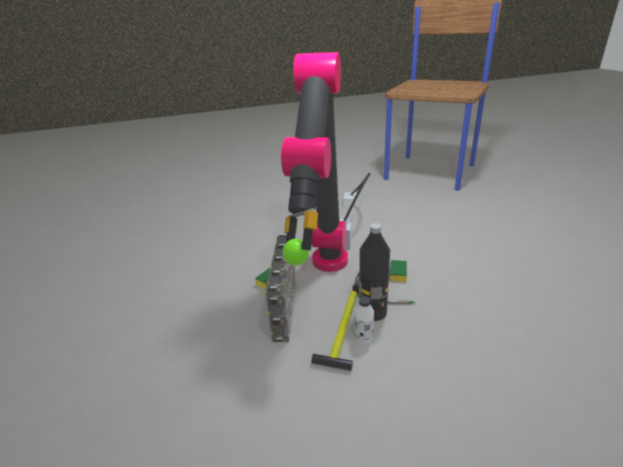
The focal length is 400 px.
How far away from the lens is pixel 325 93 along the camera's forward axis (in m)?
1.067

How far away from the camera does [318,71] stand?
1059mm

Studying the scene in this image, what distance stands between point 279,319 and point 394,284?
458mm

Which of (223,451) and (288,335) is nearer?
(223,451)

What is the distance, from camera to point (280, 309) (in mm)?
1100

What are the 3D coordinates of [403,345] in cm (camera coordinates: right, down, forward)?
(26.0, 31.9, 112.4)

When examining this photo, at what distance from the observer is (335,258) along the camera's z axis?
4.803 ft

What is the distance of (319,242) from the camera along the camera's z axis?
141.8 centimetres

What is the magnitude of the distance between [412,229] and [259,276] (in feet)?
2.315

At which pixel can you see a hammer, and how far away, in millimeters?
[339, 341], 1120 millimeters

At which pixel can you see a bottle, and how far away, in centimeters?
(364, 321), 109.8 centimeters

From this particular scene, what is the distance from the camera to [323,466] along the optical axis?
84.1 cm

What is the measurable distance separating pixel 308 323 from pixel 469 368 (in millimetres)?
470

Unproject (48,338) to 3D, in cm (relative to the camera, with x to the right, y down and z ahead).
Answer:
(-81.7, 32.5, 123.1)

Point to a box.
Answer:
(280, 293)

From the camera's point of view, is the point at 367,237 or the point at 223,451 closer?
the point at 223,451

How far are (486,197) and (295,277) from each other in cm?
109.9

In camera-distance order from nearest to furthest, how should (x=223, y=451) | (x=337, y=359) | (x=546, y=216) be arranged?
1. (x=223, y=451)
2. (x=337, y=359)
3. (x=546, y=216)

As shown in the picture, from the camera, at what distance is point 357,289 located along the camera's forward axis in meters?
1.324

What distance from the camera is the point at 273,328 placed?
3.725 ft
